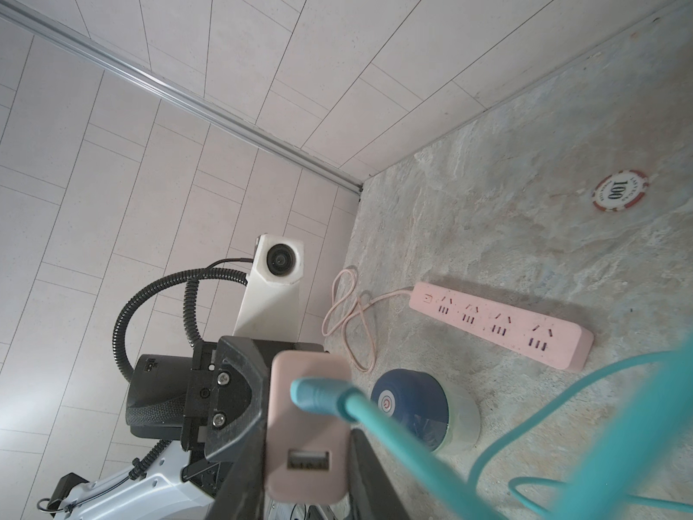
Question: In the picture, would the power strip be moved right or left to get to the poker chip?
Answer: right

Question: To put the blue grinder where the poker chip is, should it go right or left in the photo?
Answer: right

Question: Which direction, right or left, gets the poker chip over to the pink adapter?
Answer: left

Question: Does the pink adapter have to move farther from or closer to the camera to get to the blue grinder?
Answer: farther

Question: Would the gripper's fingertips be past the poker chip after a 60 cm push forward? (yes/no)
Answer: Yes.

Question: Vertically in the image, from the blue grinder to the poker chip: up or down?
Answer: up

